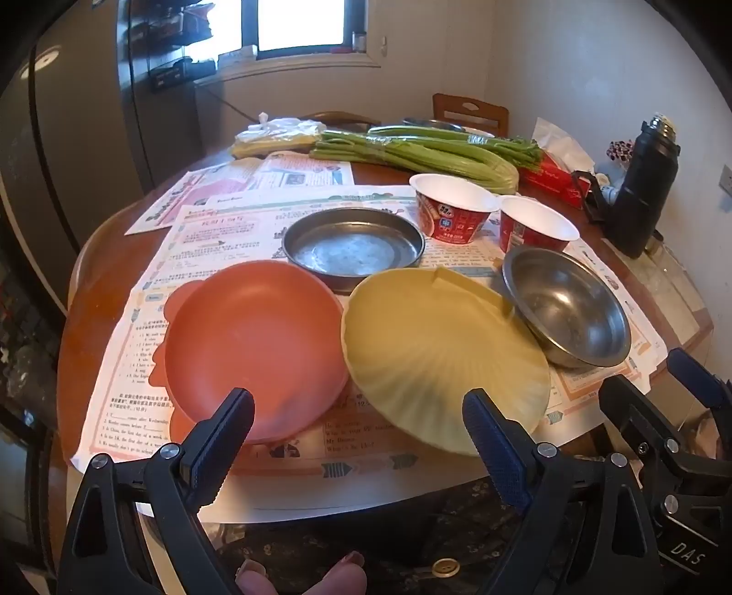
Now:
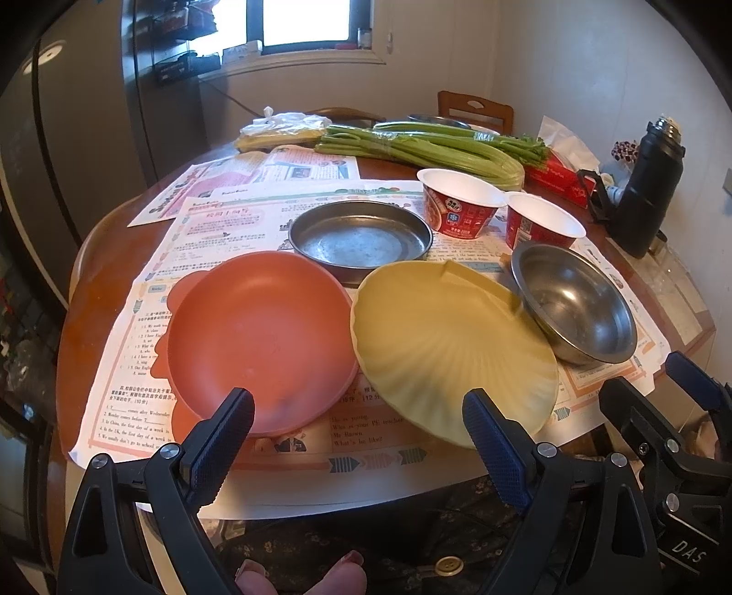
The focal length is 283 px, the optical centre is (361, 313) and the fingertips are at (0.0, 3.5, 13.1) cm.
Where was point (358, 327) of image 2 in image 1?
[349, 335]
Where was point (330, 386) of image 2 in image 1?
[321, 394]
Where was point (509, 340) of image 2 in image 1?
[501, 345]
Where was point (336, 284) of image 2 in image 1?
[328, 292]
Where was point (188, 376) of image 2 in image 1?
[185, 384]
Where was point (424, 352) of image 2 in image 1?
[415, 358]
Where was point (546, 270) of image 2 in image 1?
[538, 274]
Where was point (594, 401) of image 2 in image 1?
[589, 403]
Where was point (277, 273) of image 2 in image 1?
[271, 281]
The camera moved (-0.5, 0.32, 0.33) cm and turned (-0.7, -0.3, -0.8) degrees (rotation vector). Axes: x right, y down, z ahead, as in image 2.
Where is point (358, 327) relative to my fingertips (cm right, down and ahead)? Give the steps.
Same point in image 1: (349, 335)
Lens distortion: small
With the camera's turn undone = (349, 335) rotated by (0.7, 0.3, 0.8) degrees = (350, 331)
Disparity in x = 350 − 358 = -8 px, too small to triangulate
Estimated depth ≈ 16.5 cm
Right of the camera = (x − centre x) × depth / focal length = (358 − 361) × 16.5 / 283 = -0.2 cm
Down from the camera = (y − centre y) × depth / focal length = (327 − 313) × 16.5 / 283 = 0.8 cm
From the fingertips = (right, down, depth) − fingertips = (-0.2, 0.8, 16.5) − (0.0, 3.5, 13.1) = (-0.2, -2.7, 3.4) cm
Between the fingers? no
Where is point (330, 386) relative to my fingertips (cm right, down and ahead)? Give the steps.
Same point in image 1: (321, 394)
Lens distortion: small
With the camera's turn undone = (321, 394) rotated by (0.7, 0.3, 0.8) degrees = (322, 390)
Disparity in x = 322 − 330 = -8 px, too small to triangulate
Estimated depth ≈ 15.9 cm
Right of the camera = (x − centre x) × depth / focal length = (330 − 361) × 15.9 / 283 = -1.7 cm
Down from the camera = (y − centre y) × depth / focal length = (386 − 313) × 15.9 / 283 = 4.1 cm
From the fingertips = (right, down, depth) − fingertips = (-1.7, 4.1, 15.9) − (0.0, 3.5, 13.1) = (-1.7, 0.6, 2.8) cm
Between the fingers? no
